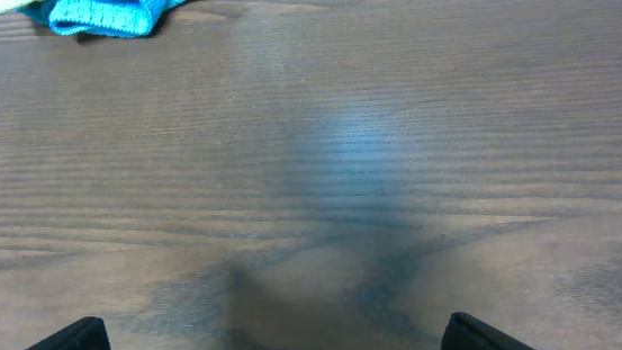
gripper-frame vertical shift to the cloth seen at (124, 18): 7.7 centimetres up
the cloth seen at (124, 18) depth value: 25.7 centimetres
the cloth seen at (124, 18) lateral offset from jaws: 10.2 centimetres left
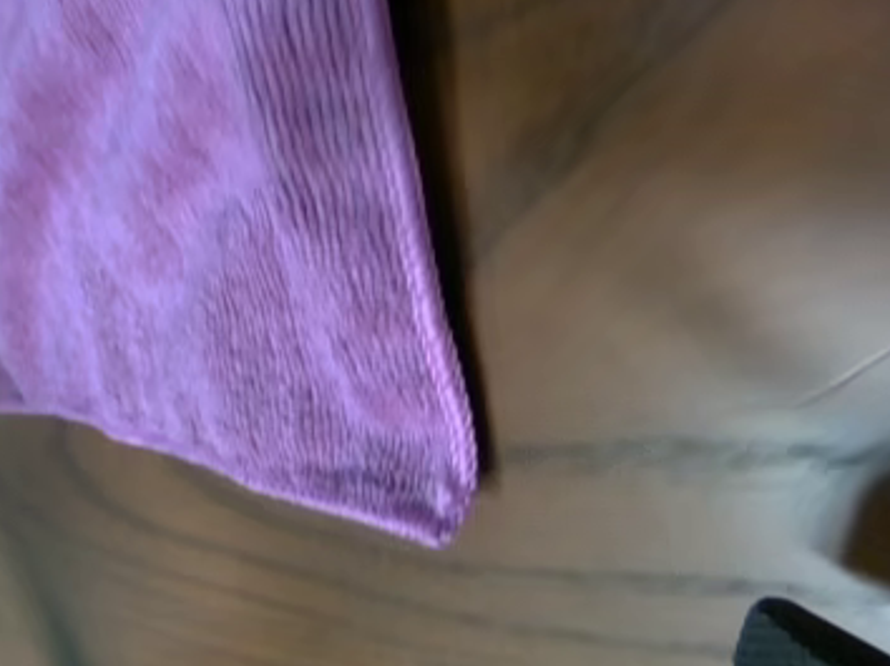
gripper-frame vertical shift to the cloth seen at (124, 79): 5.3 centimetres up
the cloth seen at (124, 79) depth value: 17.3 centimetres
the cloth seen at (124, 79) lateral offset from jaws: 4.6 centimetres left
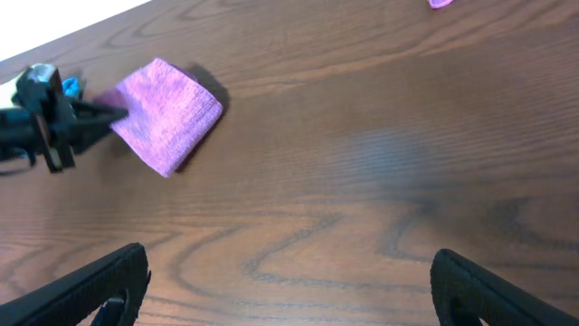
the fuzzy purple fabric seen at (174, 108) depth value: 38.5 centimetres
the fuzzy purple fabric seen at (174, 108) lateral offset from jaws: 15.0 centimetres left
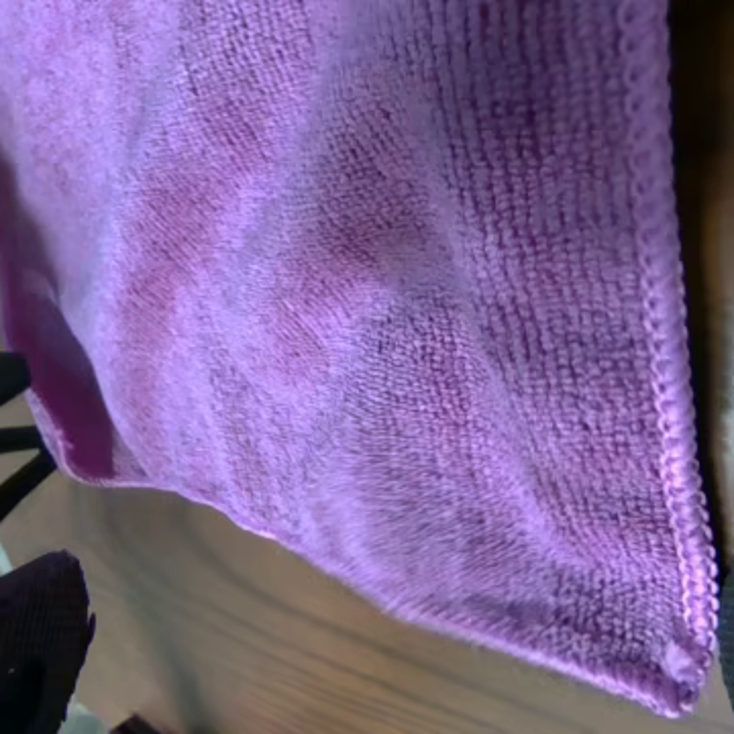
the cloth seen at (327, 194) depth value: 11.9 centimetres
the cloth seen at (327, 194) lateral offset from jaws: 1.3 centimetres left
